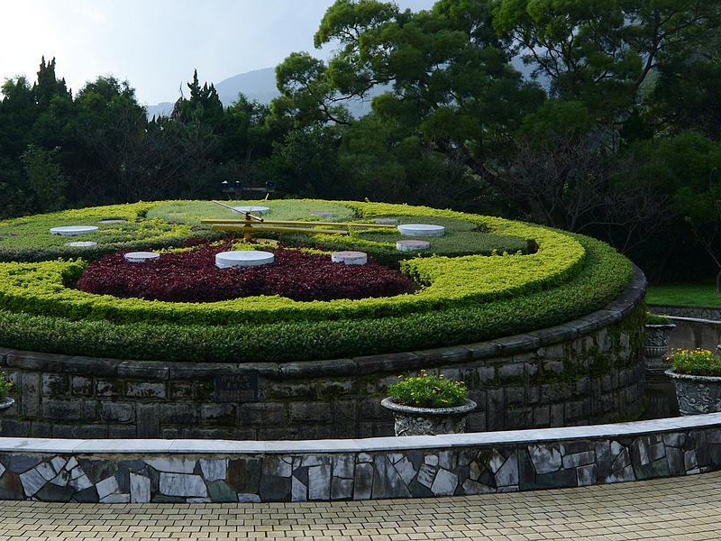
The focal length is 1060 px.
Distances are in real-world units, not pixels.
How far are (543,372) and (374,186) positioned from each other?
1894 cm

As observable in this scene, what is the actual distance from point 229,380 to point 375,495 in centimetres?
229

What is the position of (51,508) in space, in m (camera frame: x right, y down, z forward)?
(-1.95, 1.51, 6.58)

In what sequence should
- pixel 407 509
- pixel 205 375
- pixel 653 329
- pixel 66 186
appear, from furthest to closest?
pixel 66 186 > pixel 653 329 > pixel 205 375 > pixel 407 509

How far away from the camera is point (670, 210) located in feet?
91.5

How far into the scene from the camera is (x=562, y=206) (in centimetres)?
2830

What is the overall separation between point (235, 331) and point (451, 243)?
5681 millimetres

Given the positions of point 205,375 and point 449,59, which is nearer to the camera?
point 205,375

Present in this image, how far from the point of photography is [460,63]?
30004 mm

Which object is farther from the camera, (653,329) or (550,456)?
(653,329)

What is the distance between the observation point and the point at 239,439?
873 cm

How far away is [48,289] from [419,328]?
153 inches

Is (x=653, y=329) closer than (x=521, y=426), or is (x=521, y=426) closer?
(x=521, y=426)

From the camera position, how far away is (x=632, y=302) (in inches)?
473

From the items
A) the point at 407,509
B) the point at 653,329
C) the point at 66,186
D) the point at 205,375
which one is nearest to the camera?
the point at 407,509

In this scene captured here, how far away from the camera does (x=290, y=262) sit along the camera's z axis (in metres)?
12.5

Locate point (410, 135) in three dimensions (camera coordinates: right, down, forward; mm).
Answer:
(1388, -3822, 30306)

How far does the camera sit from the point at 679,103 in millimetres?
31518

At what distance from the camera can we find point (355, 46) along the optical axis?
31768mm

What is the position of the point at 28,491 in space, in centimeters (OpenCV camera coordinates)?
(-216, 144, 675)

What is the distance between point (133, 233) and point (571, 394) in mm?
7360

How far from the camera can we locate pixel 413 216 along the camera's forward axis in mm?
17681

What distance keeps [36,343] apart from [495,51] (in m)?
23.1
